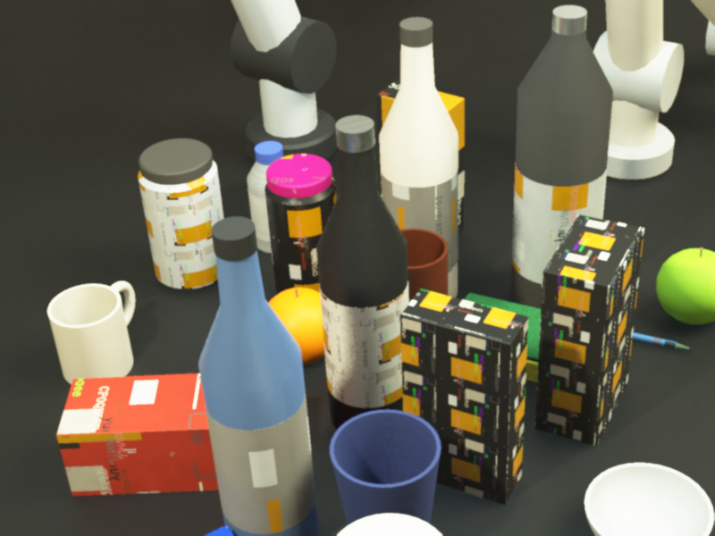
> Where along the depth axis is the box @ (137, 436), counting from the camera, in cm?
97.2 cm
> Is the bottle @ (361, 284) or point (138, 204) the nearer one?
The bottle @ (361, 284)
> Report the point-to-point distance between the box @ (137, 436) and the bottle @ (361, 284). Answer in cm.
22.7 cm
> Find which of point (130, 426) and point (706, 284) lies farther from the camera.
Point (706, 284)
